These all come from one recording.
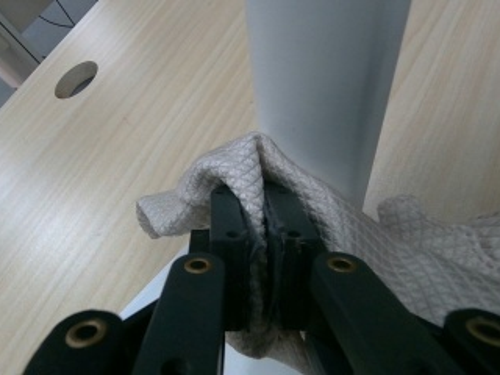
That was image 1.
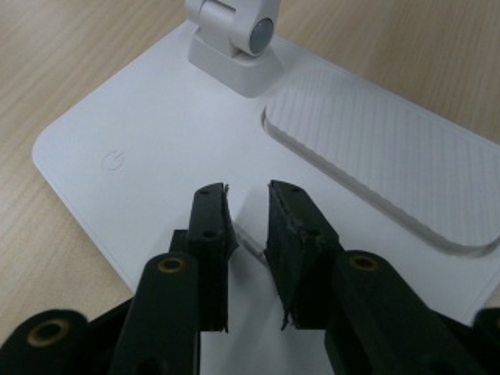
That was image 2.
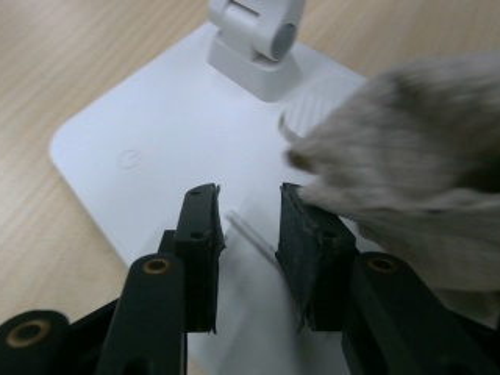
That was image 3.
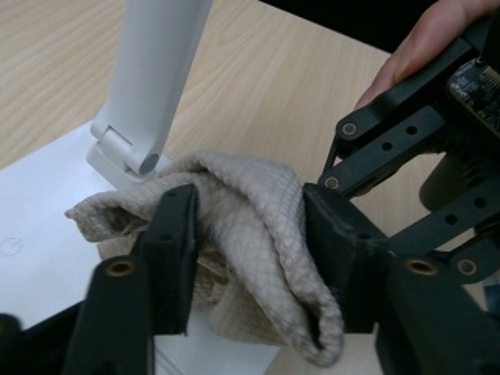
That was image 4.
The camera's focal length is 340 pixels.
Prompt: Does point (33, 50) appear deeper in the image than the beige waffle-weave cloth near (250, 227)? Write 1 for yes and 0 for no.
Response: 1

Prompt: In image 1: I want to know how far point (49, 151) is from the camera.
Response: about 265mm

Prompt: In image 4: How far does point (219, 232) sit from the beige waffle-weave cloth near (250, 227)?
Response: about 10mm

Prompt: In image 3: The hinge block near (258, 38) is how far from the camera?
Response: about 129mm

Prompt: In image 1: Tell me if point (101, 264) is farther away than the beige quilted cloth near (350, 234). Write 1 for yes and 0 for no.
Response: 1

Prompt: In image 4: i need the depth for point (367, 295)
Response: about 75mm

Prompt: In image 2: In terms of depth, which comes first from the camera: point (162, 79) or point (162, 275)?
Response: point (162, 275)

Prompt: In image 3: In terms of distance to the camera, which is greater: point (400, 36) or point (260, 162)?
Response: point (400, 36)

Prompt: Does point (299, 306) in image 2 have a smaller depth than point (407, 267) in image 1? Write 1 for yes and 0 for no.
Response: 1

